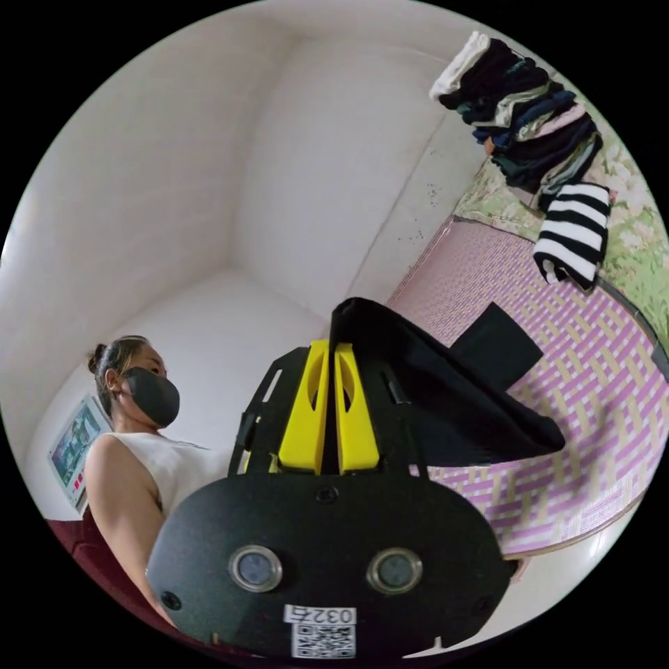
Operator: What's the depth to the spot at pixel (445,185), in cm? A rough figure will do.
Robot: 119 cm
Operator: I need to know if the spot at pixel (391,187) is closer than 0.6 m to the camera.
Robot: Nope
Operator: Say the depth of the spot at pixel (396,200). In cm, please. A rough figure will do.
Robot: 144 cm
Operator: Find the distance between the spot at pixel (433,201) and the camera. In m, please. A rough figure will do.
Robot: 1.33 m
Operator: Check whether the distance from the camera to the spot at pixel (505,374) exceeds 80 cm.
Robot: Nope
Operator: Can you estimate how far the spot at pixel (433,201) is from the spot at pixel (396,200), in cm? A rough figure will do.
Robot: 33 cm
